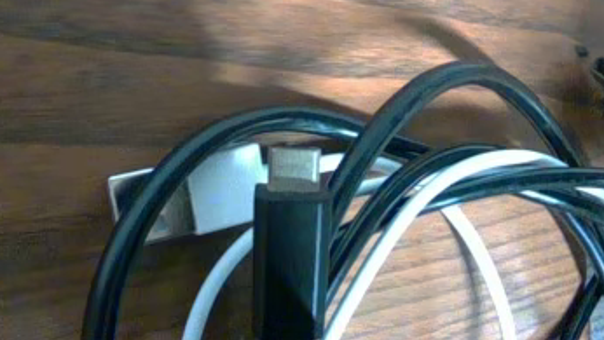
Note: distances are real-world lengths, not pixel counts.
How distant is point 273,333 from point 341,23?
0.203ft

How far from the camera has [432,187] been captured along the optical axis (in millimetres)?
107

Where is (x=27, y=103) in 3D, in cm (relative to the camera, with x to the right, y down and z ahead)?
(-4.2, -1.0, 8.5)

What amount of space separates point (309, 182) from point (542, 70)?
0.086 metres

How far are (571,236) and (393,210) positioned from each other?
0.071 metres

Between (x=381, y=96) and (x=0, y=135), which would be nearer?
(x=0, y=135)

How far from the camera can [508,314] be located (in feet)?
0.451

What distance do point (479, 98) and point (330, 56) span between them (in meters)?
0.041

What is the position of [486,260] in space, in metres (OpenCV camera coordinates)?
(0.043, 0.021, 0.132)

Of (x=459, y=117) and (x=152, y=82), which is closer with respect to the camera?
(x=152, y=82)

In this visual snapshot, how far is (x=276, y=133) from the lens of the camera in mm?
106

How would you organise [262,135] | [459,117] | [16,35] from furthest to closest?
[459,117] > [262,135] > [16,35]

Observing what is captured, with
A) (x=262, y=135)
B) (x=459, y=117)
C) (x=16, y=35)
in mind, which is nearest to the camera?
(x=16, y=35)

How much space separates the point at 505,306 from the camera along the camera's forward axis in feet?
0.447

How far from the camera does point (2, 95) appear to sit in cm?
8.3

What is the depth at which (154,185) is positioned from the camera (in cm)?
9.0

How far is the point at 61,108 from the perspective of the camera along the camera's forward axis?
0.087 meters

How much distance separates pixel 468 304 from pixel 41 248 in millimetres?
96

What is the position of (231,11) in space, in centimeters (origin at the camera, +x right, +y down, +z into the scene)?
(-1.2, -2.8, 10.0)

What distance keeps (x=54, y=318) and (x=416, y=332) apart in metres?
0.077

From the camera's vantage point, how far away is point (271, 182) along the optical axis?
0.269ft

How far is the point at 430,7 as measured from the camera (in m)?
0.122
